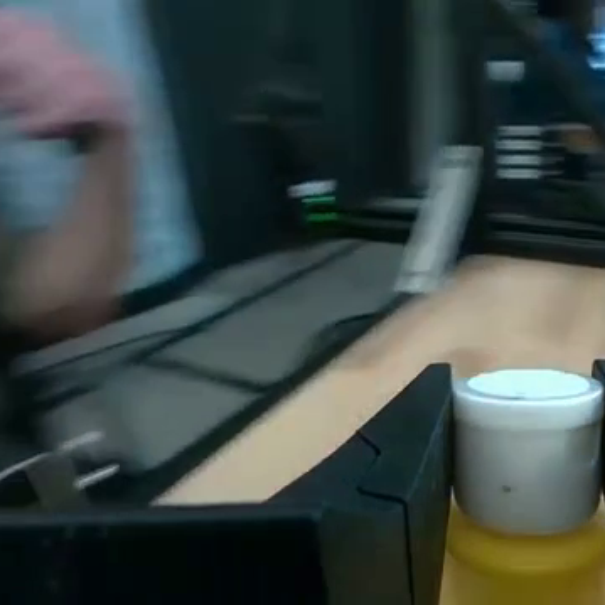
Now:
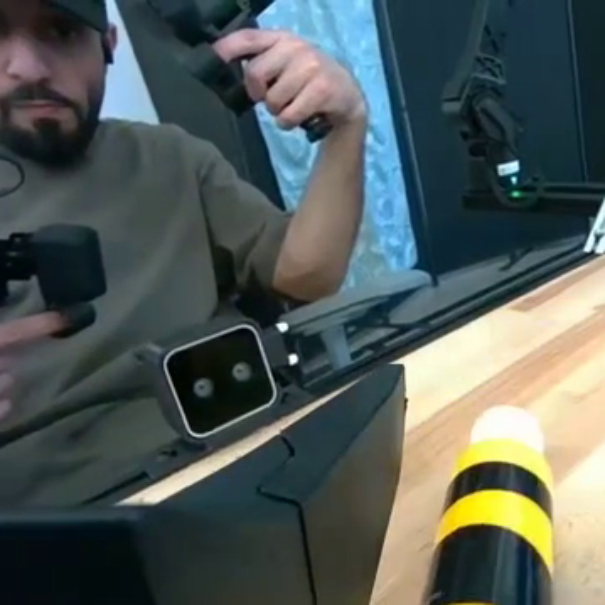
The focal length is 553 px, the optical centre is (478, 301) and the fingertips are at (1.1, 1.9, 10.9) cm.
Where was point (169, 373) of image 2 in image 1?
out of view
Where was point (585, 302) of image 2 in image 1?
[419, 357]
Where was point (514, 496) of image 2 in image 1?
out of view
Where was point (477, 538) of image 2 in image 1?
out of view
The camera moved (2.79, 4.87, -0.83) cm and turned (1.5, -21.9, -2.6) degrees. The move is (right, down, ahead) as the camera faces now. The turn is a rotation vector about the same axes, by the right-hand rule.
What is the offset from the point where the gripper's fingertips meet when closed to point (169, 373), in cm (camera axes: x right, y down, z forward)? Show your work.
In image 1: out of view, so can't triangulate
Estimated depth ≈ 23.3 cm
Right of the camera ≈ -13.2 cm
Down from the camera ≈ 3.0 cm
Offset = (right, down, depth) - fingertips = (-13.2, 3.0, 23.3) - (1.1, 1.9, 10.9) = (-14.3, 1.1, 12.4) cm
If I closed now, would that point be between the fingertips? no
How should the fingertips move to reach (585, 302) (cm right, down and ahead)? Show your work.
In image 1: (419, 357)
Lens distortion: small
Without the rotation = (419, 357) rotated by (-1.5, 21.9, 2.6) degrees = (632, 376)
Disparity in y = 376 - 302 = 74 px
Pixels from centre = 376 - 301 = 75 px
Depth = (focal length · move down - pixels from centre · move ahead) / disparity = (553 · 4.87 - 75 · (-0.83)) / 74 = (2693.11 - (-62.25)) / 74 = 2755.36 / 74 = 37.2 cm
Right of the camera = (x - centre x) · depth / focal length = (585 - 478) · 37.2 / 553 = 7.2 cm
Down from the camera = (y - centre y) · depth / focal length = (302 - 301) · 37.2 / 553 = 0.1 cm
Offset = (right, down, depth) - fingertips = (7.2, 0.1, 37.2) - (1.1, 1.9, 10.9) = (6.1, -1.8, 26.3) cm
If I closed now, would that point be between the fingertips? no
